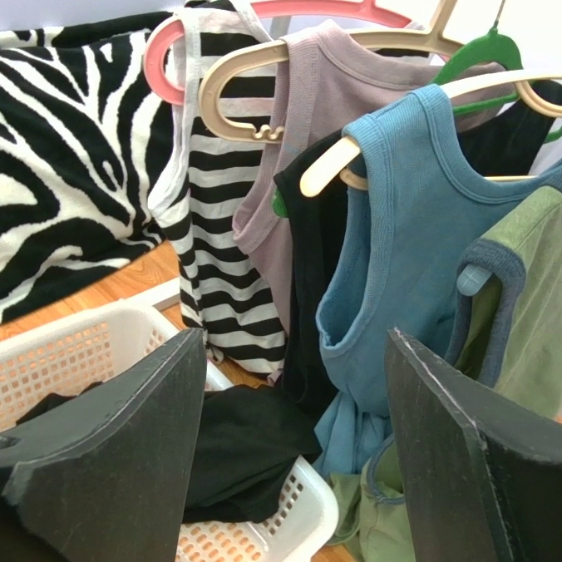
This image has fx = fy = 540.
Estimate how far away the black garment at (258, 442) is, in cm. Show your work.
Real size ≈ 13.4 cm
Endpoints: (245, 520), (268, 387)
Size in the image = √((268 - 245)² + (520 - 387)²) = 135 px
Depth = focal length · real size / size in the image = 540 · 13.4 / 135 = 53.6 cm
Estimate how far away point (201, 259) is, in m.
0.614
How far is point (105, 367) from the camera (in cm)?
63.1
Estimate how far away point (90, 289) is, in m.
0.768
